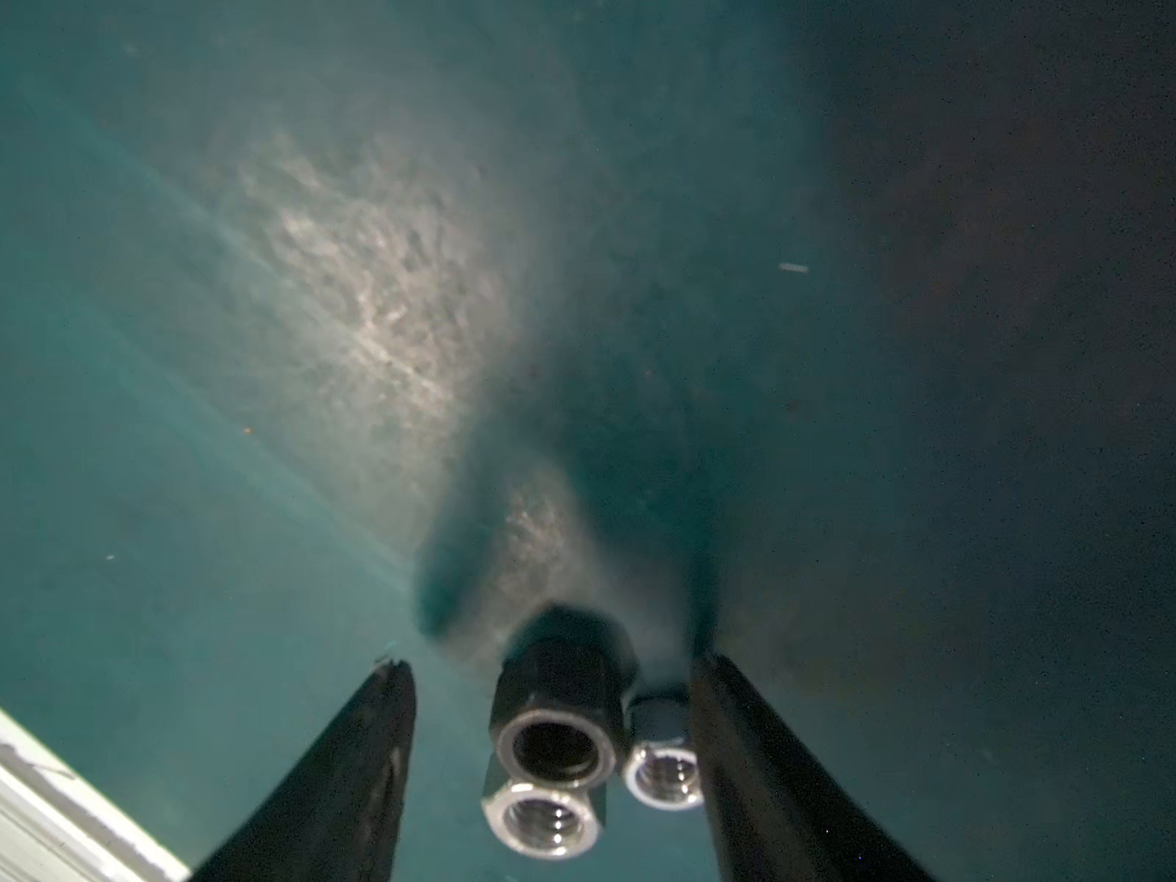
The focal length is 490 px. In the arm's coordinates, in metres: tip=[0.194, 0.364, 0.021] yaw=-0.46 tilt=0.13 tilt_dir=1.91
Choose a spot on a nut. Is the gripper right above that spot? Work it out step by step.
Nut: pixel (548, 822)
Where the gripper would land: (540, 710)
Offset right in the picture ≈ 0.001 m
Offset up in the picture ≈ -0.027 m
Picture right, in the arm's axes = (cos(yaw), sin(yaw)) = (cos(-0.46), sin(-0.46)) = (0.896, -0.444)
Picture up, in the arm's axes = (-sin(yaw), cos(yaw)) = (0.444, 0.896)
Move = offset right · picture right + offset up · picture up = 0.001 · (0.896, -0.444) + (-0.027) · (0.444, 0.896) = (-0.011, -0.025) m
Target = tip + move = (0.194, 0.364) + (-0.011, -0.025) = (0.183, 0.339) m
Distance to move = √((-0.011)² + (-0.025)²) = 0.027 m
Lined up (within 0.02 m)? 0.027 ≥ 0.02, so no
